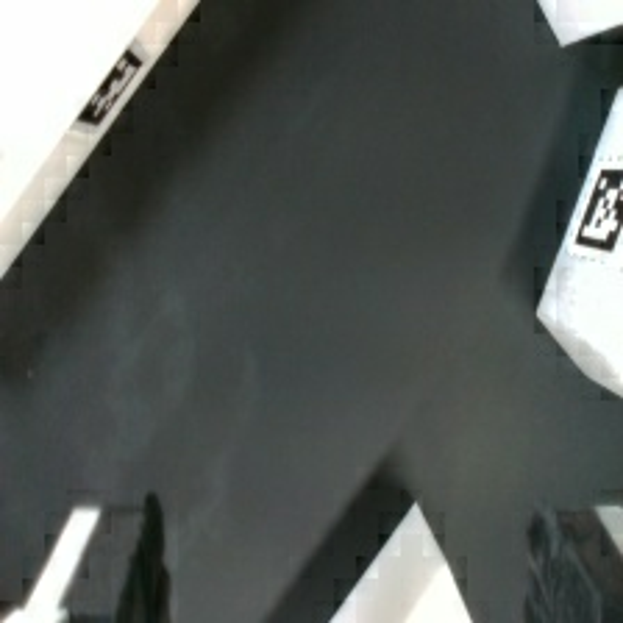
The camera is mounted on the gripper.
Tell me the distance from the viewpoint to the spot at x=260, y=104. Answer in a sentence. In camera coordinates, the spot at x=260, y=104 has a depth of 16.2 centimetres.
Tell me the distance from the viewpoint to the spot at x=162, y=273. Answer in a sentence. In camera coordinates, the spot at x=162, y=273 has a depth of 16.2 centimetres.
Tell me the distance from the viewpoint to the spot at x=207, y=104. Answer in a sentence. In camera coordinates, the spot at x=207, y=104 has a depth of 15.9 centimetres.
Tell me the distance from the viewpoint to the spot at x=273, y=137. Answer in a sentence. In camera coordinates, the spot at x=273, y=137 has a depth of 16.4 centimetres.
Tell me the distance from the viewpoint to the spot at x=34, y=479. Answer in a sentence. In camera coordinates, the spot at x=34, y=479 has a depth of 16.1 centimetres.
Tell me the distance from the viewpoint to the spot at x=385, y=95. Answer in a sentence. In camera coordinates, the spot at x=385, y=95 has a depth of 16.9 centimetres.
